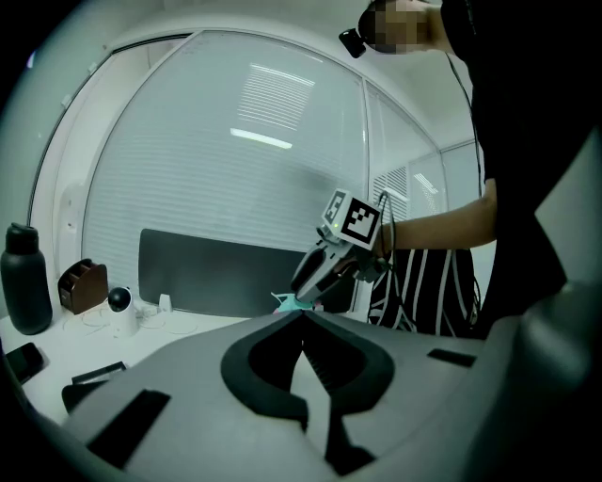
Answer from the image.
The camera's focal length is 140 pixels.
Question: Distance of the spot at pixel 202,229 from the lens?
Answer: About 41.9 cm

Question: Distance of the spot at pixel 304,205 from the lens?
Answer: About 55.5 cm

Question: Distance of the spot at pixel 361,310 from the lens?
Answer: About 63.6 cm

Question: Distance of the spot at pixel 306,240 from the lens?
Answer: About 56.0 cm

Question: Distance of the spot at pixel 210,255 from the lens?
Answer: About 38.9 cm

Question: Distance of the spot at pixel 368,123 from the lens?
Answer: About 68.7 cm

